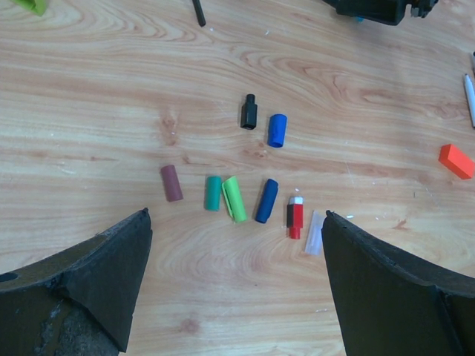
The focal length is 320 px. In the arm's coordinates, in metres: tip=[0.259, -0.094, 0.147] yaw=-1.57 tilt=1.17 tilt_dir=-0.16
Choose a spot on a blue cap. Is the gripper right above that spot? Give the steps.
Blue cap: pixel (270, 190)
Going straight down, the gripper lands at: (179, 237)
Error right in the image ≈ 0.081 m
Error up in the image ≈ 0.046 m
Image right, in the arm's axes = (cos(yaw), sin(yaw)) = (cos(-1.57), sin(-1.57)) = (0.001, -1.000)
Image up, in the arm's axes = (-sin(yaw), cos(yaw)) = (1.000, 0.001)
Move = error right × image right + error up × image up = 0.081 × (0.001, -1.000) + 0.046 × (1.000, 0.001) = (0.046, -0.081) m
New position = tip + move = (0.259, -0.094) + (0.046, -0.081) = (0.305, -0.175) m
Length of the move = √(0.046² + (-0.081)²) = 0.093 m
Lined up (within 0.02 m)? 0.093 ≥ 0.02, so no
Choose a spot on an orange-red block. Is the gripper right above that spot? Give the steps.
Orange-red block: pixel (456, 161)
Going straight down, the gripper lands at: (179, 237)
Error right in the image ≈ 0.349 m
Error up in the image ≈ 0.110 m
Image right, in the arm's axes = (cos(yaw), sin(yaw)) = (cos(-1.57), sin(-1.57)) = (0.001, -1.000)
Image up, in the arm's axes = (-sin(yaw), cos(yaw)) = (1.000, 0.001)
Move = error right × image right + error up × image up = 0.349 × (0.001, -1.000) + 0.110 × (1.000, 0.001) = (0.110, -0.349) m
New position = tip + move = (0.259, -0.094) + (0.110, -0.349) = (0.369, -0.443) m
Length of the move = √(0.110² + (-0.349)²) = 0.366 m
Lined up (within 0.02 m)? 0.366 ≥ 0.02, so no
